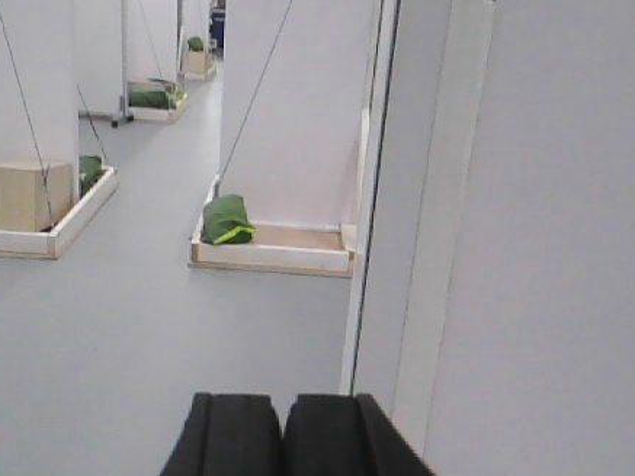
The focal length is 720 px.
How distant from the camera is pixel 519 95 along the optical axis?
0.473m

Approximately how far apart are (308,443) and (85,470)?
63.69 inches

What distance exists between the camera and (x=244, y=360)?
2.121 metres

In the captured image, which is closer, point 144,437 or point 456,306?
point 456,306

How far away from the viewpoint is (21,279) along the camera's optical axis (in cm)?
256.3

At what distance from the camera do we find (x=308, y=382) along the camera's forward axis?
2.042 meters

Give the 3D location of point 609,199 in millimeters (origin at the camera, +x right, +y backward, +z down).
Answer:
(198, -502, -26)

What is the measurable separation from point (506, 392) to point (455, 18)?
27.3 centimetres

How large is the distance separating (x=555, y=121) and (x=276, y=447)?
43.1 centimetres

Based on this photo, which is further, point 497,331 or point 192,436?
point 497,331

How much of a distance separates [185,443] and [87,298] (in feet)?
8.131

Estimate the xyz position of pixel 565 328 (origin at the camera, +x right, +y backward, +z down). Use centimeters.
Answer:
(17.9, -52.9, 6.6)

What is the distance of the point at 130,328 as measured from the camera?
2.256m

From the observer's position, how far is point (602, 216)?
505 millimetres

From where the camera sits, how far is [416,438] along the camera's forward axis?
54.8 centimetres

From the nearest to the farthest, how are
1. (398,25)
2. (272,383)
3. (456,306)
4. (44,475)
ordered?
(398,25), (456,306), (44,475), (272,383)

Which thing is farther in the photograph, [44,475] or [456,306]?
[44,475]

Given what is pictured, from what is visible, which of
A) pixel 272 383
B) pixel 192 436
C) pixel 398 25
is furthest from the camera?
pixel 272 383

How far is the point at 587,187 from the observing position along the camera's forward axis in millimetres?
498

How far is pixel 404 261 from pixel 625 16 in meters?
0.207

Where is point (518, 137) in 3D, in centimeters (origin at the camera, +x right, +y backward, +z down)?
(13.1, -48.2, -6.6)

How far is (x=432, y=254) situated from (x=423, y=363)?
8.5cm

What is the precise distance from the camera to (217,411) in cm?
10.3
